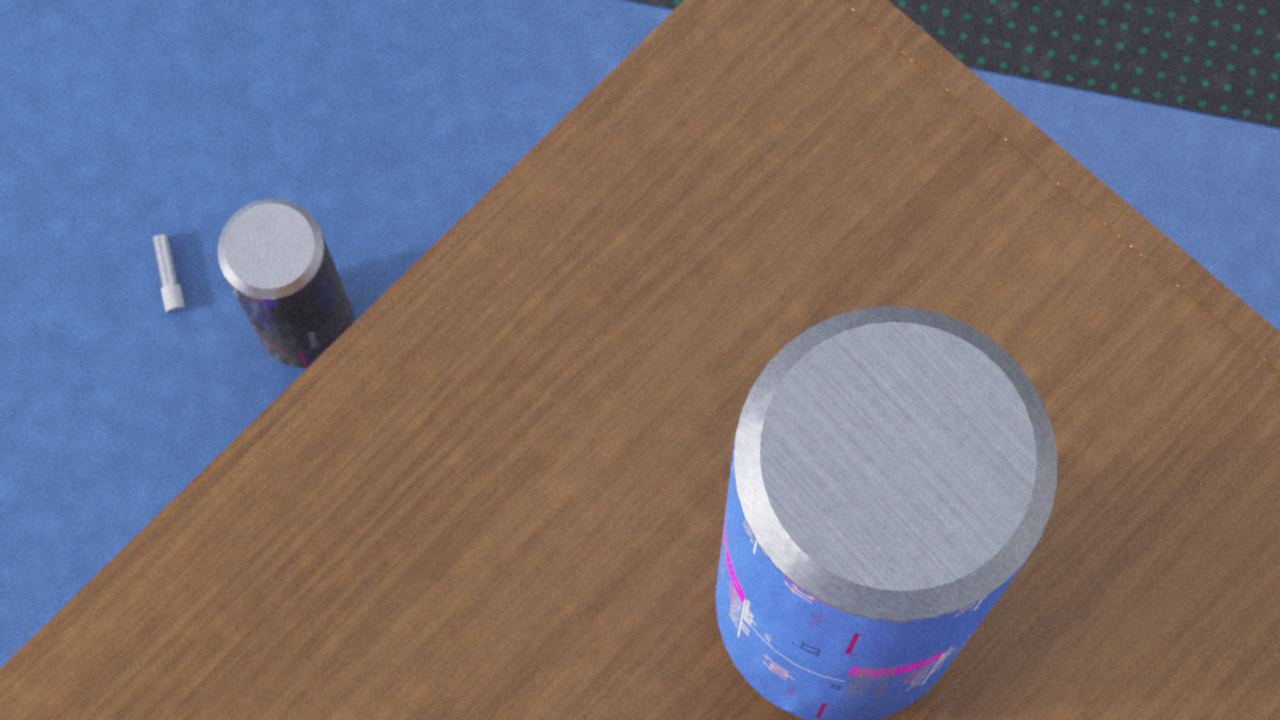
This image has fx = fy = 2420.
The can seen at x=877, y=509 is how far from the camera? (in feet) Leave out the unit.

1.3

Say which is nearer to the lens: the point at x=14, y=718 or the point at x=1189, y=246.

point at x=14, y=718

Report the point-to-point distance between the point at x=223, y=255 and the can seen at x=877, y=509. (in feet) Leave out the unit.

2.8

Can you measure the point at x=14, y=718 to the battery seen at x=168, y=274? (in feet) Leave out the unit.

2.7

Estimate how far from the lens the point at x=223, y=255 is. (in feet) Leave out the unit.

4.0

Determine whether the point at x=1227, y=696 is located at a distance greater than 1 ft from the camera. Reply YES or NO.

YES

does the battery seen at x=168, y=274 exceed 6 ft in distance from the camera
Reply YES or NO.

NO

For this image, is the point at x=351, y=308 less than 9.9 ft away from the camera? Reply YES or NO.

YES

